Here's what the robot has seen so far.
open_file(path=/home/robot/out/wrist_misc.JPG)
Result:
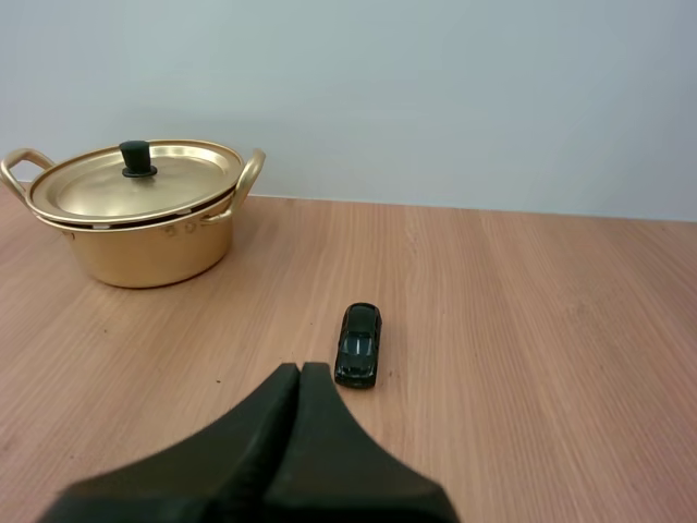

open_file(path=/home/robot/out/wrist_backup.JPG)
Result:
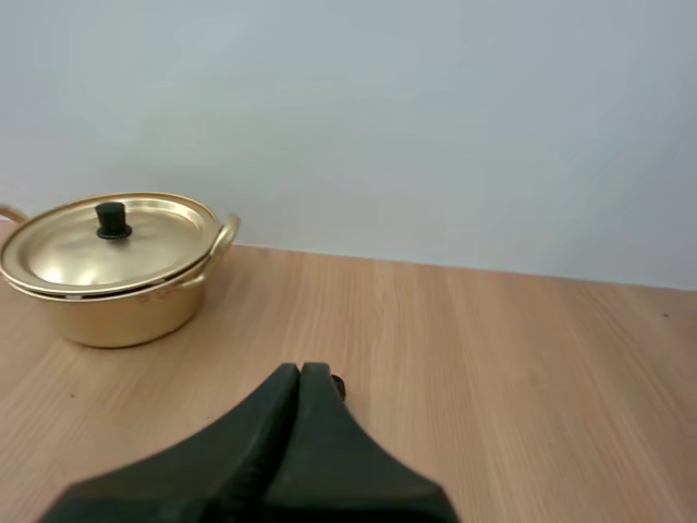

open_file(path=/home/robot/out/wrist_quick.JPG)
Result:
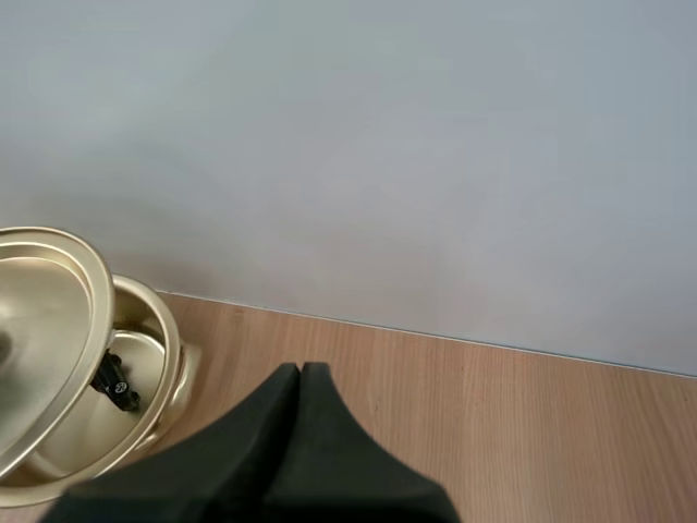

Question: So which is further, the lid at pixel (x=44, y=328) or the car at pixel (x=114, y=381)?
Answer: car

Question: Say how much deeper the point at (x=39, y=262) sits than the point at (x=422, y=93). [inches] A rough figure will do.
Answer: 3

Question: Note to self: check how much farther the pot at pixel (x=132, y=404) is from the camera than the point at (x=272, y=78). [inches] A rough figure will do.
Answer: 5

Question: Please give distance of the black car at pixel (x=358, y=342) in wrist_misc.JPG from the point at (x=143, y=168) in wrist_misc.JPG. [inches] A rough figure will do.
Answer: 9

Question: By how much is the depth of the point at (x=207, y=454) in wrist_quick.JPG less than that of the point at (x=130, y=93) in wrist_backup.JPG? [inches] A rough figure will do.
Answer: 14

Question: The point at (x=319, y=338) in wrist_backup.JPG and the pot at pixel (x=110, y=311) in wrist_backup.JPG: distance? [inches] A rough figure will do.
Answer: 7

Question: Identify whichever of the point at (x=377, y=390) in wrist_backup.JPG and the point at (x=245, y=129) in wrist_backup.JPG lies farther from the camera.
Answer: point at (x=245, y=129) in wrist_backup.JPG

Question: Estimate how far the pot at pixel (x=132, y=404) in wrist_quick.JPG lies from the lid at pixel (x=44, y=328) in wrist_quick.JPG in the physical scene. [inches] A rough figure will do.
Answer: 5

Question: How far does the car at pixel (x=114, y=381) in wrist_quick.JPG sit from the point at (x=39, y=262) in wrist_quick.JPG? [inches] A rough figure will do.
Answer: 5

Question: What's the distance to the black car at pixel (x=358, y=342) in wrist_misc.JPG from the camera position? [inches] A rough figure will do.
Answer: 11

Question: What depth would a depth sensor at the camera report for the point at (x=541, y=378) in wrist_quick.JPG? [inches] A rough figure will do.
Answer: 15

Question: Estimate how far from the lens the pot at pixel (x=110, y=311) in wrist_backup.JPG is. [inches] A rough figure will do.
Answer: 12

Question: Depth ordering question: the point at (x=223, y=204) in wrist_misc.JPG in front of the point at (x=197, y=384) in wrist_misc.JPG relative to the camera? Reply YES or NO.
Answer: NO

